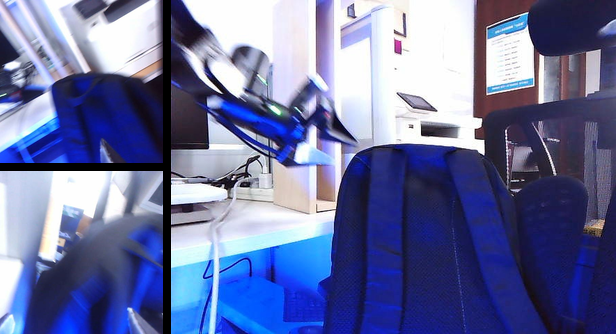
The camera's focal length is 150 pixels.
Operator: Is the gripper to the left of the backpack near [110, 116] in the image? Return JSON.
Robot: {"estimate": true}
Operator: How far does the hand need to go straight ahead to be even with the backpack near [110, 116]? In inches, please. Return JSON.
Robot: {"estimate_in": 8.9}
